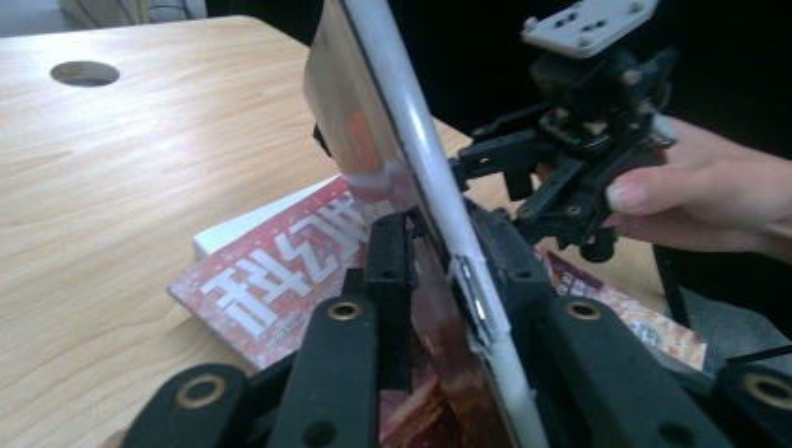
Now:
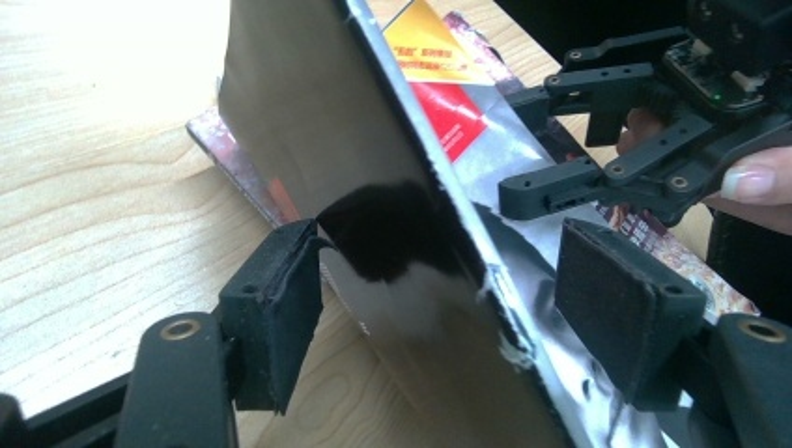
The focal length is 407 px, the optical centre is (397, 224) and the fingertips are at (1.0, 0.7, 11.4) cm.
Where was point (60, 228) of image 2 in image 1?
[72, 393]
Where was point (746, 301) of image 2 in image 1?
[691, 334]
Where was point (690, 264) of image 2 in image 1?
[631, 309]
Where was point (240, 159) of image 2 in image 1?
[210, 307]
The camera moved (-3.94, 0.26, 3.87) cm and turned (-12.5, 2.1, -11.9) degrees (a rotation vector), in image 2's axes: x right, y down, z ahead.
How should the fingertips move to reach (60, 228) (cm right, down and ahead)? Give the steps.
In image 1: (72, 393)
Lens distortion: small
With the camera's turn undone = (72, 393) rotated by (12.5, -2.1, 11.9) degrees = (44, 231)
Parallax in x = 44 - 60 = -16 px
Pixels from centre = 44 - 397 = -353 px
Depth = (focal length * move right - pixels from centre * move ahead) / parallax = (407 * (-3.94) - (-353) * 3.87) / (-16) = (-1603.58 - (-1366.11)) / (-16) = -237.47 / (-16) = 14.8 cm
Right of the camera ~ -12.4 cm
Down from the camera ~ 0.2 cm
Offset = (right, down, depth) - fingertips = (-12.4, 0.2, 14.8) - (1.0, 0.7, 11.4) = (-13.4, -0.5, 3.4) cm
If I closed now, would that point be between the fingertips? no
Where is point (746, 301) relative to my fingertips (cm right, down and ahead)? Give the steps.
In image 1: (691, 334)
Lens distortion: small
With the camera's turn undone = (691, 334) rotated by (12.5, -2.1, 11.9) degrees = (638, 294)
Parallax in x = 638 - 746 = -108 px
Pixels from centre = 638 - 397 = 241 px
Depth = (focal length * move right - pixels from centre * move ahead) / parallax = (407 * (-3.94) - 241 * 3.87) / (-108) = (-1603.58 - 932.67) / (-108) = -2536.25 / (-108) = 23.5 cm
Right of the camera ~ 20.4 cm
Down from the camera ~ 4.5 cm
Offset = (right, down, depth) - fingertips = (20.4, 4.5, 23.5) - (1.0, 0.7, 11.4) = (19.4, 3.8, 12.1) cm
If I closed now, would that point be between the fingertips? no
